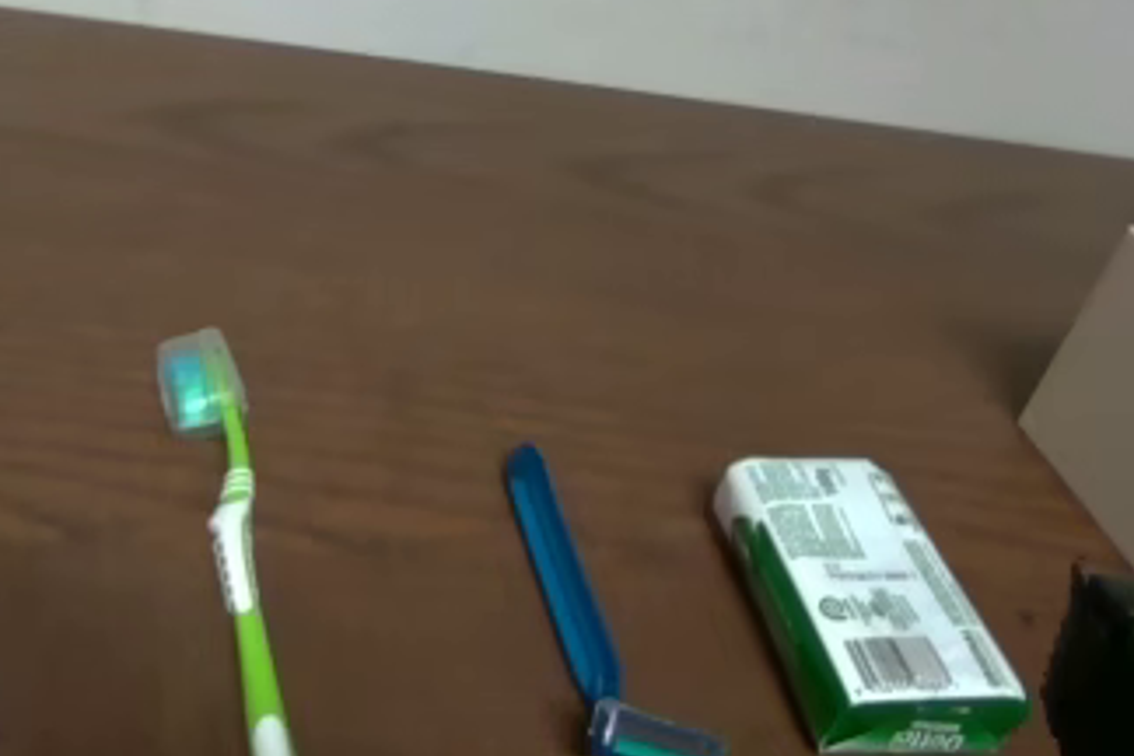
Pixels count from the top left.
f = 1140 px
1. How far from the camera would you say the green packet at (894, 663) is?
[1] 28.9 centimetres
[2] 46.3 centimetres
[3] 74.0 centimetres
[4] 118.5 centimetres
[1]
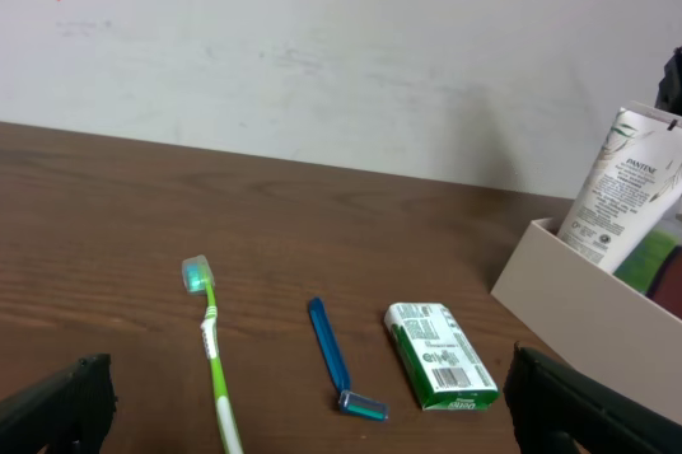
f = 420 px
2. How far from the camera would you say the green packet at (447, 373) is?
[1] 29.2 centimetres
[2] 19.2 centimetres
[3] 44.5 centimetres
[1]
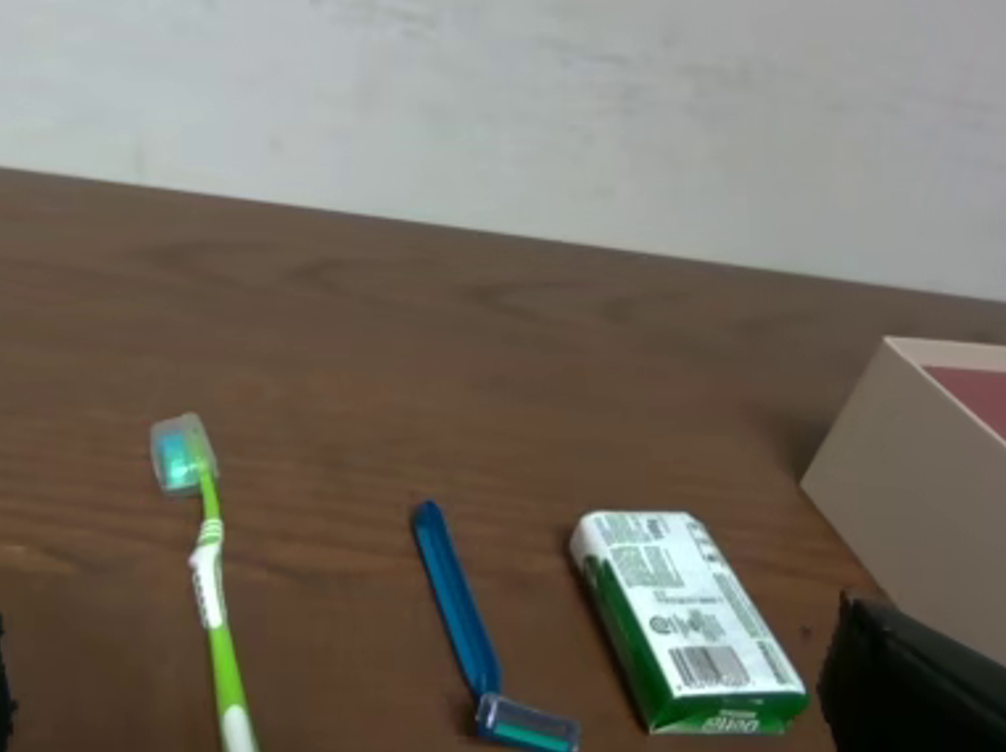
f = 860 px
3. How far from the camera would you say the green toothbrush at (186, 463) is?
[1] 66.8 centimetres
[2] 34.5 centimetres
[2]
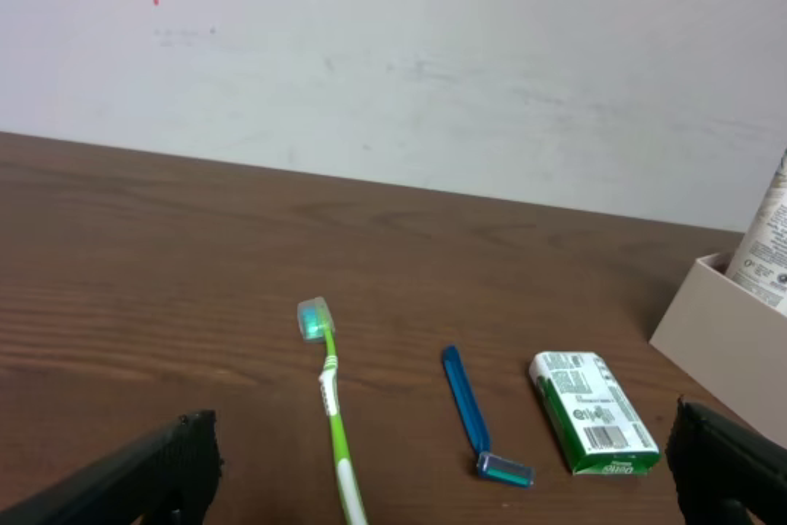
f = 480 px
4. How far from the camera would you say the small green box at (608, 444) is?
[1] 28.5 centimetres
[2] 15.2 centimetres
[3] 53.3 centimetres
[1]
